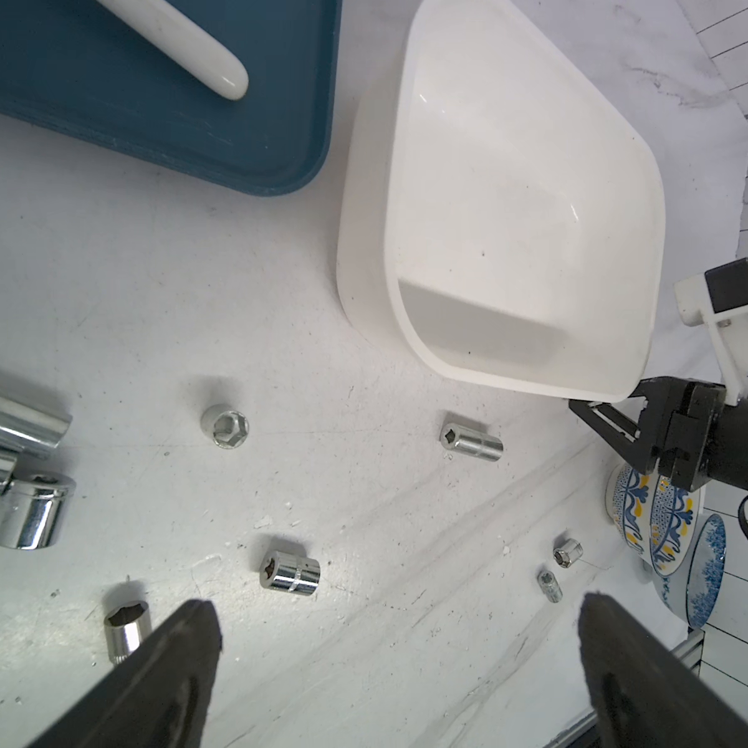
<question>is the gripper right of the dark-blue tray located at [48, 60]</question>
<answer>Yes</answer>
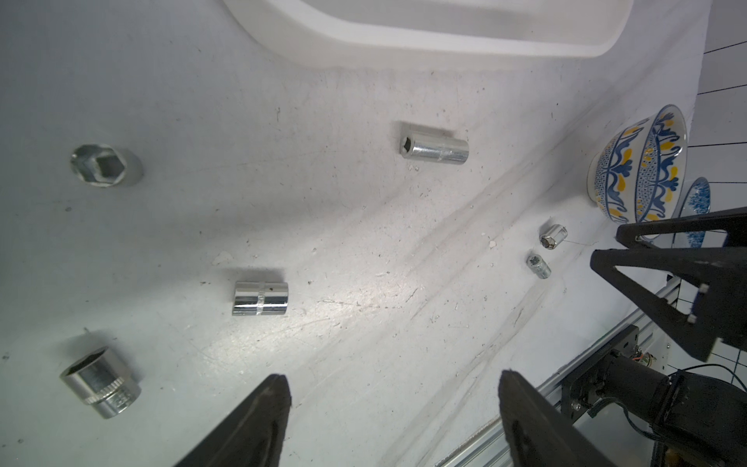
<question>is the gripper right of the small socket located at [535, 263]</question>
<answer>No</answer>
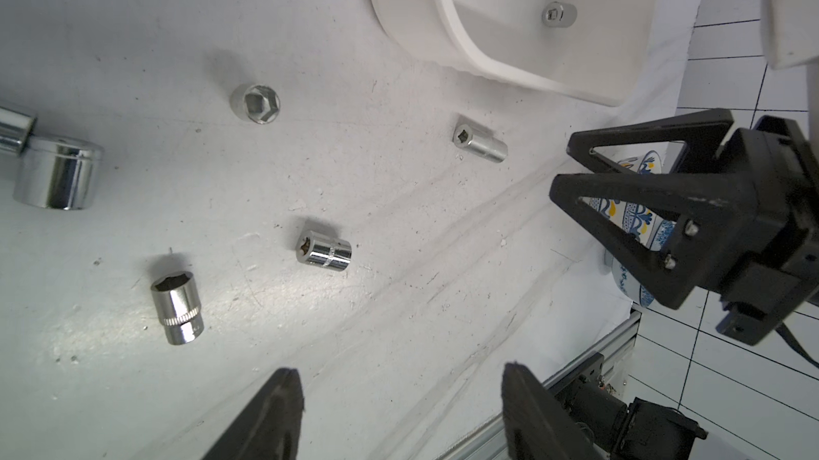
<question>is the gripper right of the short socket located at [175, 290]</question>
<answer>Yes</answer>
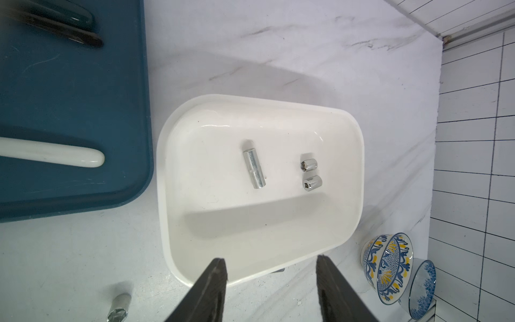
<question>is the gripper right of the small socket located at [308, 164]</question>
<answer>No</answer>
